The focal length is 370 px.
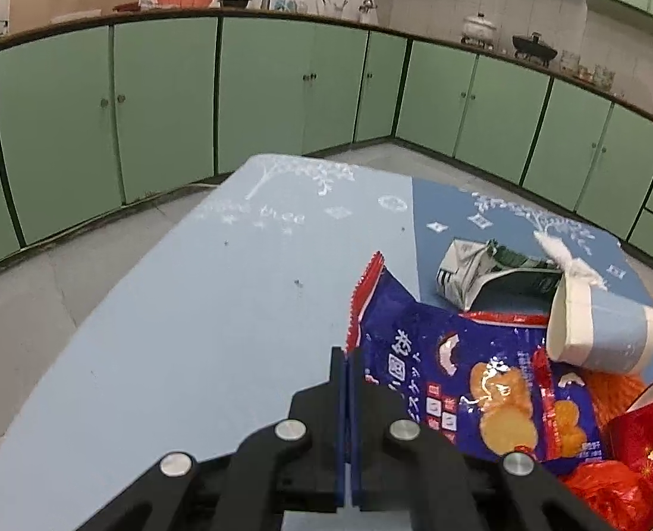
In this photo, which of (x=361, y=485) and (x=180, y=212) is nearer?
(x=361, y=485)

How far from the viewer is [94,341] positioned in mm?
207

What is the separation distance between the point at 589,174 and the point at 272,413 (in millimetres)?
2123

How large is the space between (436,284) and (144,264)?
24.2 centimetres

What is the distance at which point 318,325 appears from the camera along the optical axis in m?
0.244

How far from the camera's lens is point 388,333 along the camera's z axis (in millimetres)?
162

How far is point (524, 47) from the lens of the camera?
5.624ft

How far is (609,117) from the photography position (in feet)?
4.541

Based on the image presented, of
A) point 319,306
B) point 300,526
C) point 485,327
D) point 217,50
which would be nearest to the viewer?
point 300,526

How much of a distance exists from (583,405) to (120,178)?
1.452 m

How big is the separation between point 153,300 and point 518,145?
214.6cm

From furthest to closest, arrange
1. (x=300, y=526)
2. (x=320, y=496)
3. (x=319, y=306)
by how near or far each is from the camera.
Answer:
(x=319, y=306)
(x=300, y=526)
(x=320, y=496)

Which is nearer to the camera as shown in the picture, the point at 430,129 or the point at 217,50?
the point at 217,50

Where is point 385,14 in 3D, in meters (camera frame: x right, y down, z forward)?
(0.448, -2.049, 2.452)

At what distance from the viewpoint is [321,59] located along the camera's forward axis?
1.612 m

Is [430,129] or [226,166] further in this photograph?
[430,129]

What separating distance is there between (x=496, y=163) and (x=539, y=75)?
61.5cm

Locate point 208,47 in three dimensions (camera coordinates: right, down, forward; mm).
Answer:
(-466, -839, 1181)

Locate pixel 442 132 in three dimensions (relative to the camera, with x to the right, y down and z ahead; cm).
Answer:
(73.6, -86.0, 216.6)

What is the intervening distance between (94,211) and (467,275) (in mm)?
1364

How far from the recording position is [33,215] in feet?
3.195

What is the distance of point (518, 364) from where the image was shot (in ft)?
0.623

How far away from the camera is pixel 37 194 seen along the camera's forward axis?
955 mm
